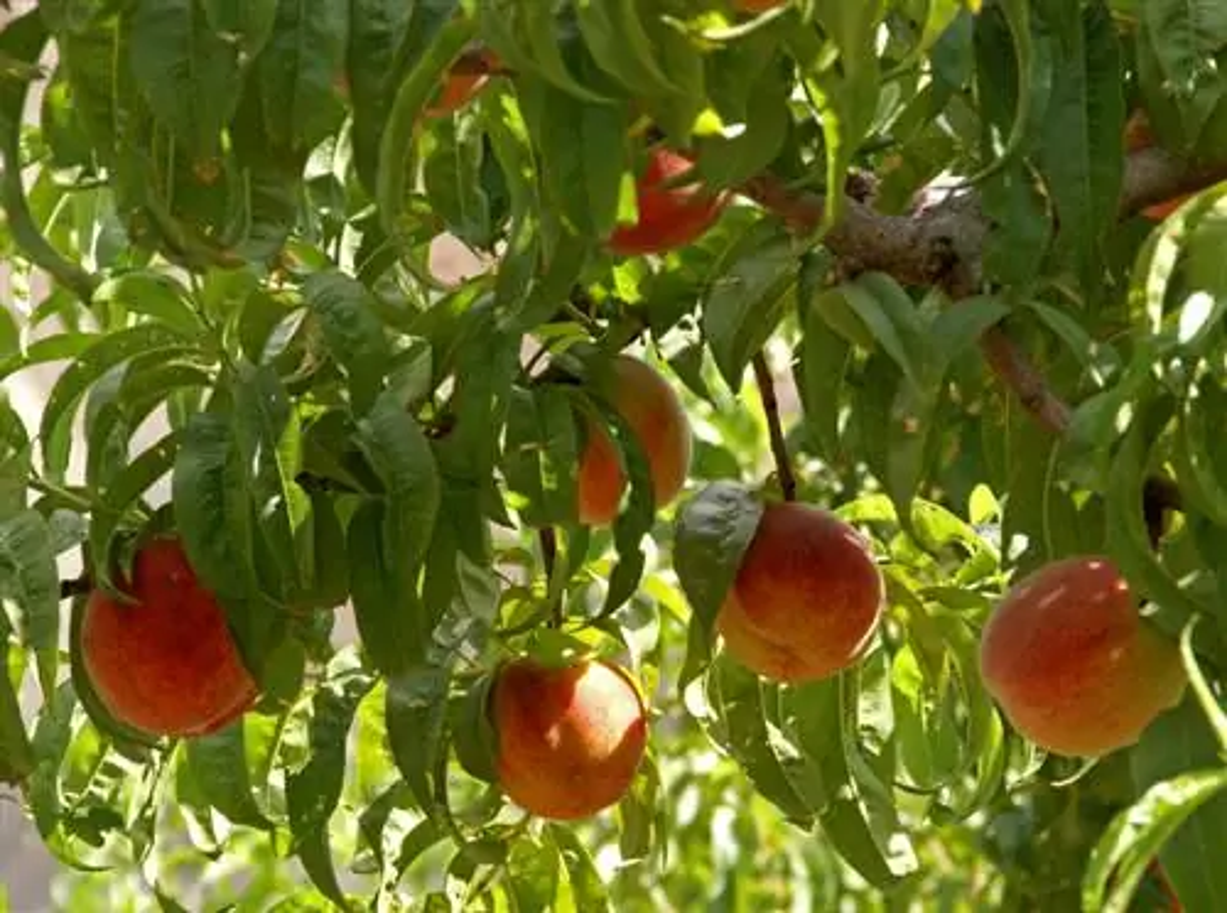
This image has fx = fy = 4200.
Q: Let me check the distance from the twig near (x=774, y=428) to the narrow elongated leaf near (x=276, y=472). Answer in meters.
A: roughly 0.27 m
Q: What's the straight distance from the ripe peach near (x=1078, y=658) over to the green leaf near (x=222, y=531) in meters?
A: I get 0.32 m.
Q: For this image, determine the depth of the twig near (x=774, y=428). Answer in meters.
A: That's 1.72 m.
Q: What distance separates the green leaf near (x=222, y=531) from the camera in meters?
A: It's about 1.54 m away.
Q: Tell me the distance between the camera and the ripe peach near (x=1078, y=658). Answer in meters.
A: Looks like 1.54 m.
